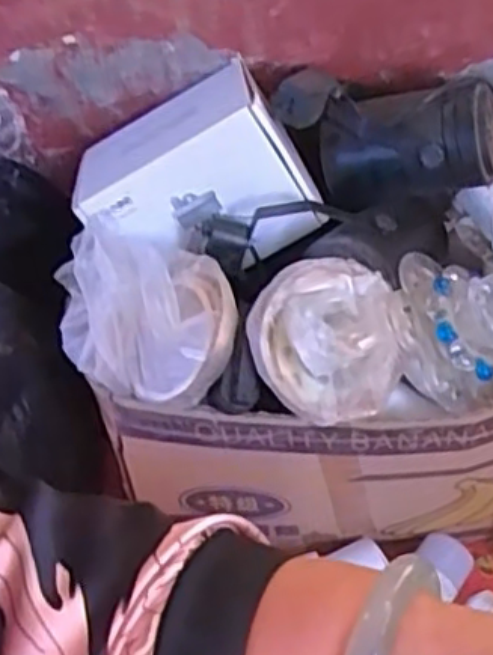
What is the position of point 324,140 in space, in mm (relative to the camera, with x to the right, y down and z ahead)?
(78, -184, 842)

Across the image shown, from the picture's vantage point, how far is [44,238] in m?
0.934

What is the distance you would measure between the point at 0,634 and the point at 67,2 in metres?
0.687

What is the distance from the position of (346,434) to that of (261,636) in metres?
0.461

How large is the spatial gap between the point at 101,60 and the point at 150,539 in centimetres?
68.1

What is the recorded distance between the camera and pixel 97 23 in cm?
85.8

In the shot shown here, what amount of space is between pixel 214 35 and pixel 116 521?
0.631 meters

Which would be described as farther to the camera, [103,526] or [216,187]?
[216,187]

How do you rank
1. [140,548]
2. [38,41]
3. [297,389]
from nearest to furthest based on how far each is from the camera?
[140,548] → [297,389] → [38,41]

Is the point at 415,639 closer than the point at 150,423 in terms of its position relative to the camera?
Yes

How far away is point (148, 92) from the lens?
0.905 m

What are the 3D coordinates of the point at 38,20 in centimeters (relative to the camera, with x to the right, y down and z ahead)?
(-20.2, -30.2, 86.6)

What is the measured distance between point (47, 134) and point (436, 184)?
424mm

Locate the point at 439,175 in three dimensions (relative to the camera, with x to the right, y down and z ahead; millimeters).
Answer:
(186, -147, 812)

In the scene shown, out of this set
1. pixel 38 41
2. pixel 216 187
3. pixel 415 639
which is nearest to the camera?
pixel 415 639

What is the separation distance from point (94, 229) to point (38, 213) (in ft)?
0.714

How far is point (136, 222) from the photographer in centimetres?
81.5

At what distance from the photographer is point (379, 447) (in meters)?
0.748

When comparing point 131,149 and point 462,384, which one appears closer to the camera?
point 462,384

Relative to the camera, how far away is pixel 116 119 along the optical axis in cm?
93.6

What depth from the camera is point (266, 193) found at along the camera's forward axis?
2.637 feet

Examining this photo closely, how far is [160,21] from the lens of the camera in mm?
851

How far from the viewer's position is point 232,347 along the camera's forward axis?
0.730 metres
